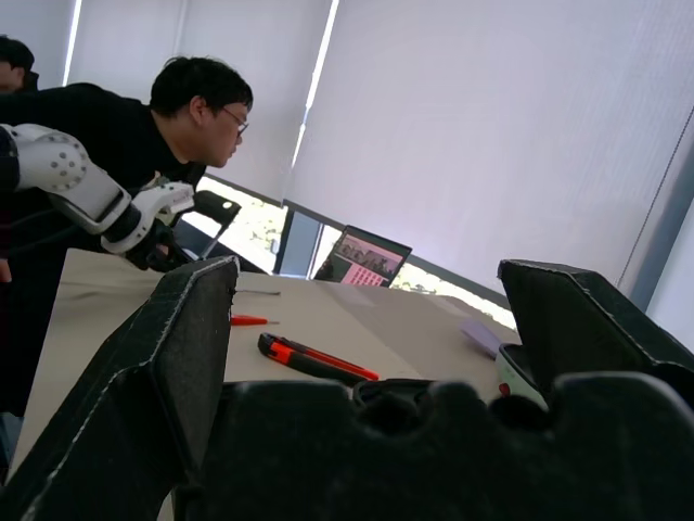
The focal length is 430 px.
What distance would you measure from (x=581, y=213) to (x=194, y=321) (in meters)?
1.007

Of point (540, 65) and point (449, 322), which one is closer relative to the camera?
point (449, 322)

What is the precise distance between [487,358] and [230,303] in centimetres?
59.5

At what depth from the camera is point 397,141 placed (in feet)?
4.301

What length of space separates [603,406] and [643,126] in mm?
1023

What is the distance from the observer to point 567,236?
933 millimetres

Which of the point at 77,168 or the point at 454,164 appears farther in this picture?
the point at 454,164

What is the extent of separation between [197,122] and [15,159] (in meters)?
0.624

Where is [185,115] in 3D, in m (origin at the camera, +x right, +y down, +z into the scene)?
(-0.344, -0.301, 0.918)

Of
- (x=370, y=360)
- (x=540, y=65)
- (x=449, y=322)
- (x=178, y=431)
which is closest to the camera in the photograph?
(x=178, y=431)

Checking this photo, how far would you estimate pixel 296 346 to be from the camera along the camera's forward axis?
1.501 feet

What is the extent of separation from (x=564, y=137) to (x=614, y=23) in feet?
0.798

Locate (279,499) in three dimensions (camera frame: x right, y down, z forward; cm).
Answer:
(-0.6, 2.2, 3.8)

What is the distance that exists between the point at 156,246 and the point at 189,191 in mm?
91

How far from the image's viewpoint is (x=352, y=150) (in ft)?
4.754

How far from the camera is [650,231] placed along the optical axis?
0.829 m

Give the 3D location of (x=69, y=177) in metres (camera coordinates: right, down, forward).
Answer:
(-0.249, -0.070, 0.383)

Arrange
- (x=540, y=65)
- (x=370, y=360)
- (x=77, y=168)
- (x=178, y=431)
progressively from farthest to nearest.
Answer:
1. (x=540, y=65)
2. (x=370, y=360)
3. (x=77, y=168)
4. (x=178, y=431)

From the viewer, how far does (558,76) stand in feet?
3.203

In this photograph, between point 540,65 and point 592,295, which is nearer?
point 592,295

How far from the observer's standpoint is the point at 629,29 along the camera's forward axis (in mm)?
881

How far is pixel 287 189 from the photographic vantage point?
1676mm

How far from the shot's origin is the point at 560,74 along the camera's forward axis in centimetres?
97.5
